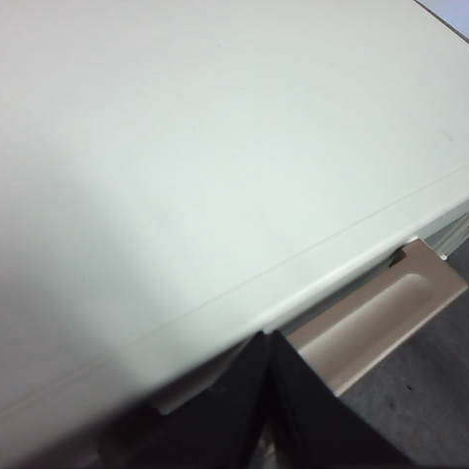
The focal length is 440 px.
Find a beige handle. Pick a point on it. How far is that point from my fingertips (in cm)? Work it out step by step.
Where the fingertips would meet: at (273, 343), depth ≈ 12.3 cm
Beige handle: at (356, 333), depth ≈ 14.2 cm
Ahead = object depth − fingertip depth = 14.2 − 12.3 = 1.9 cm
Right of the fingertips ≈ 2.7 cm
Down from the fingertips ≈ 0.1 cm
Straight-line distance = √(ahead² + right² + down²) = √(1.9² + 2.7² + 0.1²) = 3.3 cm
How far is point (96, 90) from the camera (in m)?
0.15
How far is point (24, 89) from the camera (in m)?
0.15
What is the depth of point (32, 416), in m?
0.10
